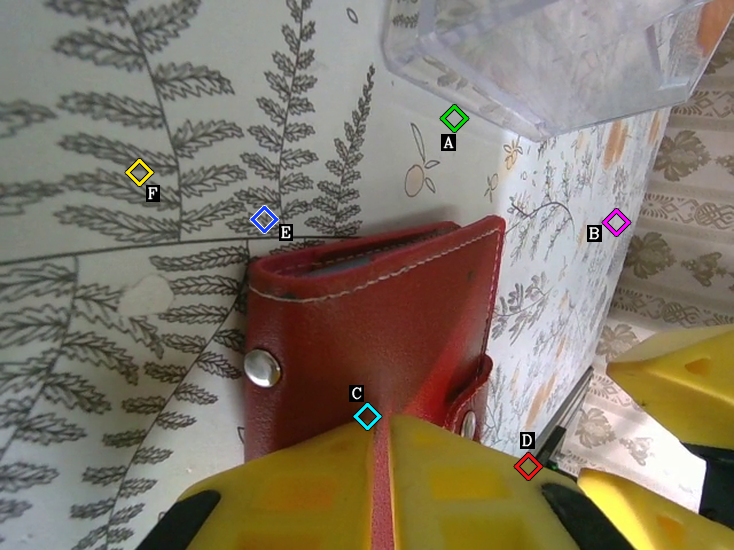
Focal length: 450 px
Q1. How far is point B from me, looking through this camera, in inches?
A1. 17.0 inches.

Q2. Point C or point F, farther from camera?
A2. Point C.

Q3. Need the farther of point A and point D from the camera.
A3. Point A.

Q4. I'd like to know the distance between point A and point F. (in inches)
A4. 3.3 inches.

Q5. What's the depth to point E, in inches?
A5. 2.9 inches.

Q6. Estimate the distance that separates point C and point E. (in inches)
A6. 1.7 inches.

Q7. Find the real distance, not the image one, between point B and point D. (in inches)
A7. 16.9 inches.

